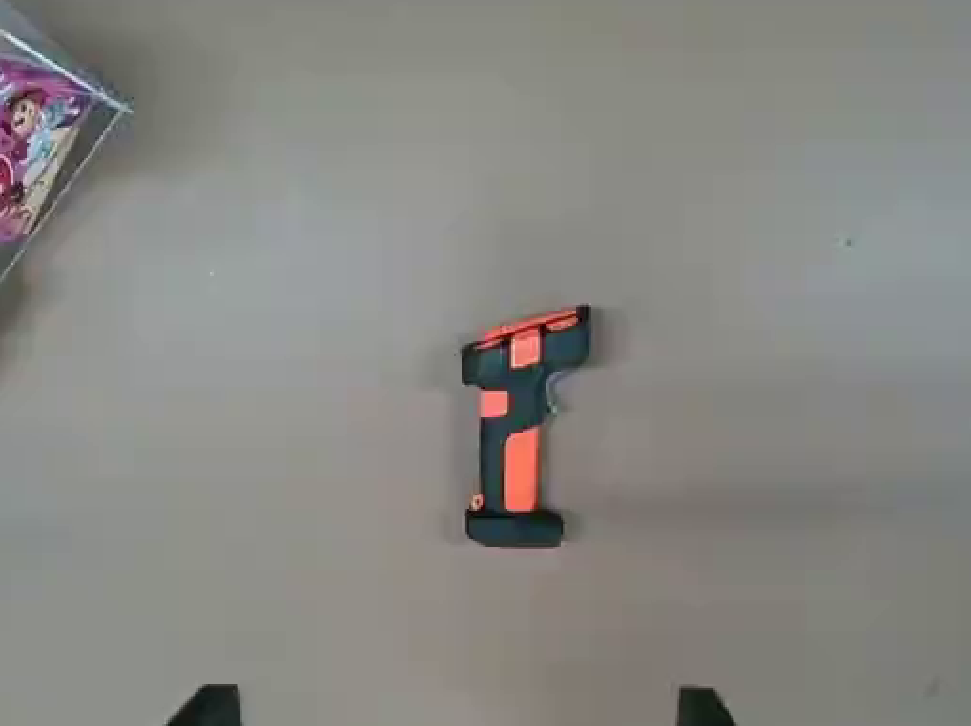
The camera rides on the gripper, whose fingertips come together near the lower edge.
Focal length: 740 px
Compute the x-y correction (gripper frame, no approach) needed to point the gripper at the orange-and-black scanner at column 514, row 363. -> right by 0.009 meters, then up by 0.071 meters
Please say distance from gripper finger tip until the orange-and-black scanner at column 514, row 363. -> 0.440 meters
